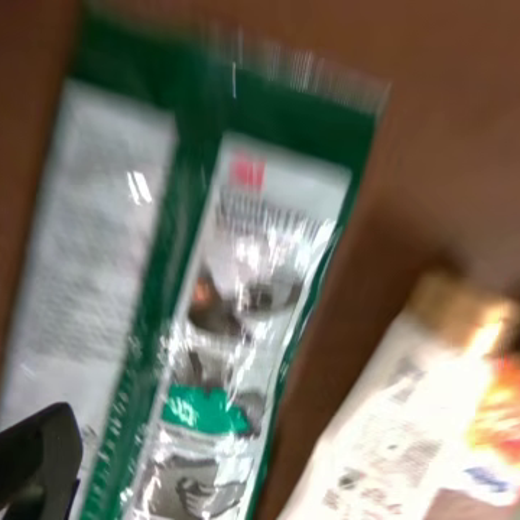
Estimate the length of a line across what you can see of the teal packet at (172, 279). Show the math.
Actual span ≈ 13.8 cm
Edges: (29, 244), (309, 314)
Span in pixels = √((309 − 29)² + (314 − 244)²) = 289 px
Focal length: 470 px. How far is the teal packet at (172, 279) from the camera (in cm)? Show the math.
Distance from the camera = focal length × actual span / span in pixels = 470 × 13.8 / 289 = 22.4 cm
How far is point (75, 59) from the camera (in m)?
0.213
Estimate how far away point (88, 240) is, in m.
0.215
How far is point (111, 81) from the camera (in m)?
0.213
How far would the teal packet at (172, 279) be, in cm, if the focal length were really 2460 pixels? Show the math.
Distance from the camera = focal length × actual span / span in pixels = 2460 × 13.8 / 289 = 117.5 cm
